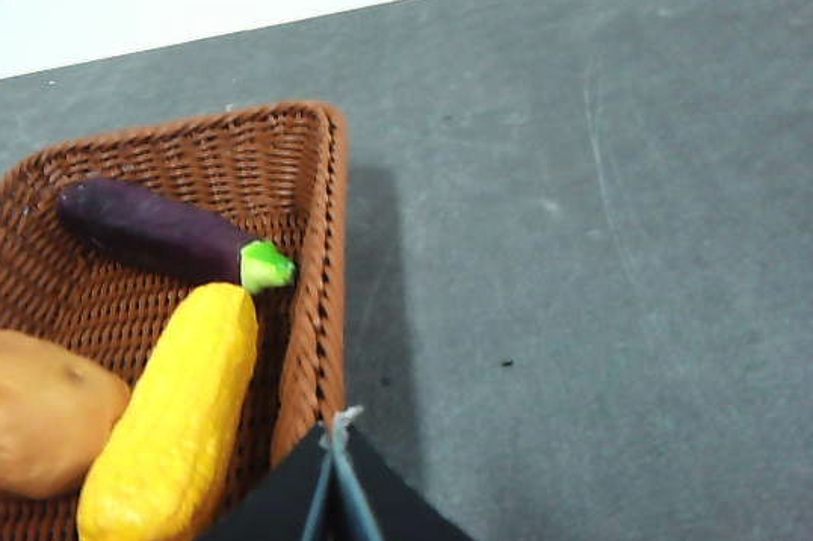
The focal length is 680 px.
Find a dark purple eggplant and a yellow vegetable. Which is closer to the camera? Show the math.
Dark purple eggplant: pixel (154, 230), depth ≈ 34.0 cm
Yellow vegetable: pixel (177, 414), depth ≈ 23.0 cm
Compare the depths: 23.0 < 34.0
Answer: yellow vegetable
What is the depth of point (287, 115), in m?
0.378
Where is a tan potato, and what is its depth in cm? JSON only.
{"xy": [3, 411], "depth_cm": 23.0}
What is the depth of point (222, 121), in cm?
38.6
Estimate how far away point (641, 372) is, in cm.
27.3
